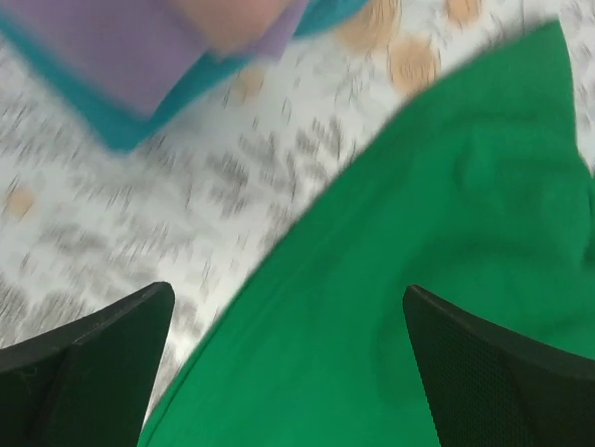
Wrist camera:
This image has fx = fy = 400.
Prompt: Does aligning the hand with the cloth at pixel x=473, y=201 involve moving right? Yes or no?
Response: yes

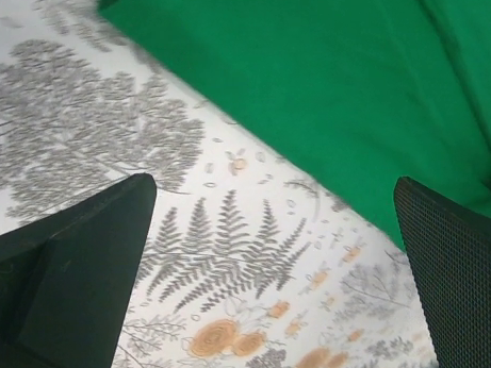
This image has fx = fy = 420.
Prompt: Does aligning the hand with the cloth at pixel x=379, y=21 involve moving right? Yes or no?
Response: yes

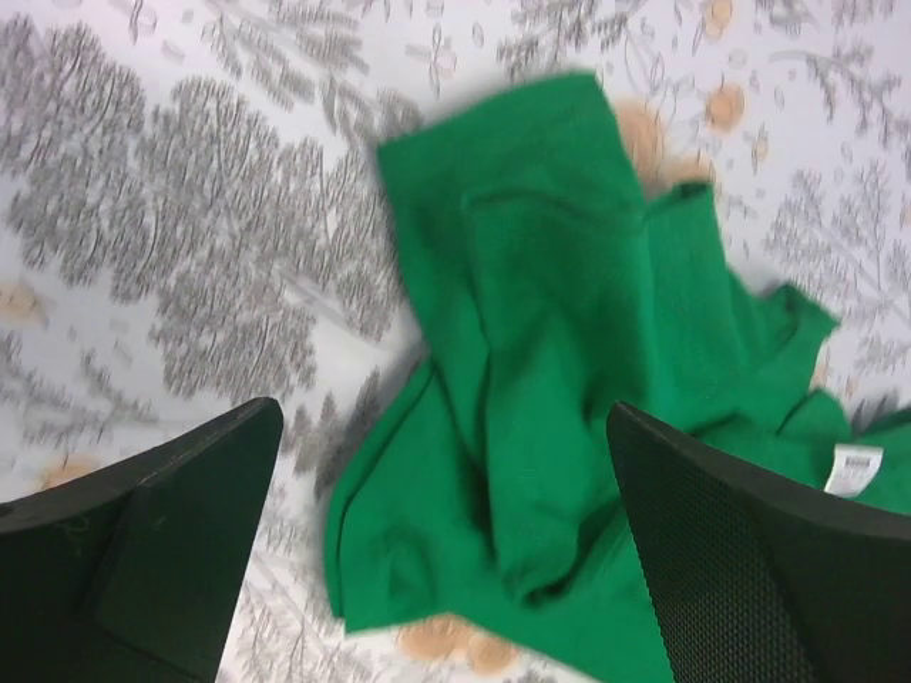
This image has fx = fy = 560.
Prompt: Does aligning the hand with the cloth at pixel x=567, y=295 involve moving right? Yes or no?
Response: yes

